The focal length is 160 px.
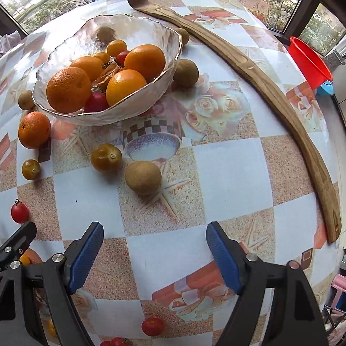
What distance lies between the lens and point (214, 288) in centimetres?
11.5

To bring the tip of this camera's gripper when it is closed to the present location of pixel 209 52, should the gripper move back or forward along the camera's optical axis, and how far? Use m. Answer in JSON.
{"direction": "forward", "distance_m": 0.021}

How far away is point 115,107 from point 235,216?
0.119 metres

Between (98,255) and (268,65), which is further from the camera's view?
(268,65)

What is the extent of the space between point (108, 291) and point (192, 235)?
0.311 feet

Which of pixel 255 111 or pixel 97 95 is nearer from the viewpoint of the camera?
pixel 97 95

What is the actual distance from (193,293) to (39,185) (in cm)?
18.2

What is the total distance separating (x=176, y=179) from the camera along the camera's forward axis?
0.420 feet

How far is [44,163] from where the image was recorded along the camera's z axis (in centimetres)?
12.8

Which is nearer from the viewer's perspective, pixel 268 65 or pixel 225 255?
pixel 225 255

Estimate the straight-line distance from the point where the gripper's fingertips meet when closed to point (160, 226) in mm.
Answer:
6

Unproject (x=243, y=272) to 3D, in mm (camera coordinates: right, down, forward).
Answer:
(36, 47, 63)

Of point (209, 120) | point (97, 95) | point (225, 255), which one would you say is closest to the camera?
point (225, 255)

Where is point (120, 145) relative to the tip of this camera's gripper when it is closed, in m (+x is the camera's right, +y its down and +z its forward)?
(-0.030, -0.067, 0.005)

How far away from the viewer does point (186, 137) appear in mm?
133

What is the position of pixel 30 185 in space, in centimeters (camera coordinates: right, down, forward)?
(-15.0, 1.1, 12.4)

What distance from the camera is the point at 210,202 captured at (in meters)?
0.126

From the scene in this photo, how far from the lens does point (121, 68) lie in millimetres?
120

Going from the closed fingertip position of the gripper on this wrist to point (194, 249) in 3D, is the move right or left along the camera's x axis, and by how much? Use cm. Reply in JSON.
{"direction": "right", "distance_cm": 3.2}

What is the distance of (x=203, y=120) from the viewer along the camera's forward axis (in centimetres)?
13.5

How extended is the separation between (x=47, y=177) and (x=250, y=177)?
18.8cm

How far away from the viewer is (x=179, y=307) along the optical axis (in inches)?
4.41

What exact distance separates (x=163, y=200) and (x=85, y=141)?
87 mm

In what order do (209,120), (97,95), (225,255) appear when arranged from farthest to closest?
(209,120) → (97,95) → (225,255)

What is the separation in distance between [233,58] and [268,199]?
0.144 meters

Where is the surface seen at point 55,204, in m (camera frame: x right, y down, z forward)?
(-0.110, 0.029, 0.123)

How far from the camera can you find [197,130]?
13.3 cm
